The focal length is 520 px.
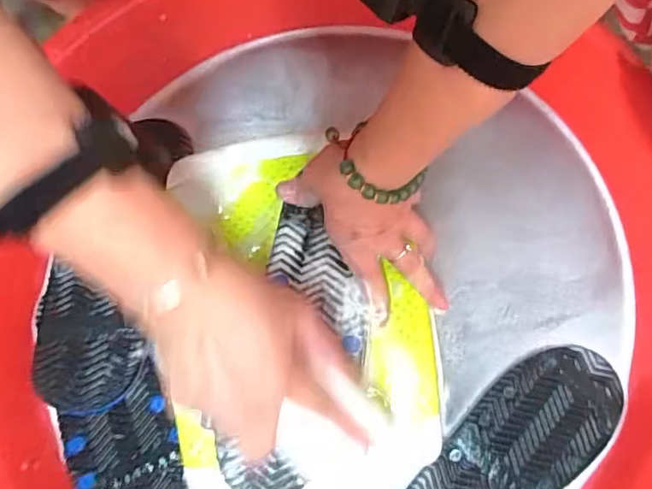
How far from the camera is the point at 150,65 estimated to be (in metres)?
0.541

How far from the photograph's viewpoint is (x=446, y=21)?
23.9cm

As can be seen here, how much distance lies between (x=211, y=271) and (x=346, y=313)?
125mm

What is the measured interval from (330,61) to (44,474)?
45.7 centimetres

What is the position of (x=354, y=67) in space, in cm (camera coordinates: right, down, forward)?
(3.4, -19.6, 56.1)

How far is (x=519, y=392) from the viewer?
17.95 inches

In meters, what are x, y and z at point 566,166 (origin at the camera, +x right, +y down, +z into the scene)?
(0.258, -0.083, 0.518)

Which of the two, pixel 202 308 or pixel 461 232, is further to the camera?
pixel 461 232

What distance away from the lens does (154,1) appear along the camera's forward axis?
0.502 m

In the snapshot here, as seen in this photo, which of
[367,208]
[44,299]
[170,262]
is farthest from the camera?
[44,299]

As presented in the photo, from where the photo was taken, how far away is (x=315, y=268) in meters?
0.414

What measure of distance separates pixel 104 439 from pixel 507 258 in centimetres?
39.3

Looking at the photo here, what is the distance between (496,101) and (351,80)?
0.320m

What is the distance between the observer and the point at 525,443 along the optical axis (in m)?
0.446

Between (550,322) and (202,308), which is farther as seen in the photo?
(550,322)

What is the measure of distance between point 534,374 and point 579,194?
19.1cm

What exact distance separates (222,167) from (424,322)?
8.35 inches

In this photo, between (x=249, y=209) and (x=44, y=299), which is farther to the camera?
(x=44, y=299)

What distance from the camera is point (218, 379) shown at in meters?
0.320

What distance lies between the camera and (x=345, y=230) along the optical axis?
1.261 ft

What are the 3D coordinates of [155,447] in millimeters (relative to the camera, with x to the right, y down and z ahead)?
(-138, 168, 480)

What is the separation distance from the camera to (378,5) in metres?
0.284

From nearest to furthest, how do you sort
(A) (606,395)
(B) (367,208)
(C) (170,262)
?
(C) (170,262)
(B) (367,208)
(A) (606,395)
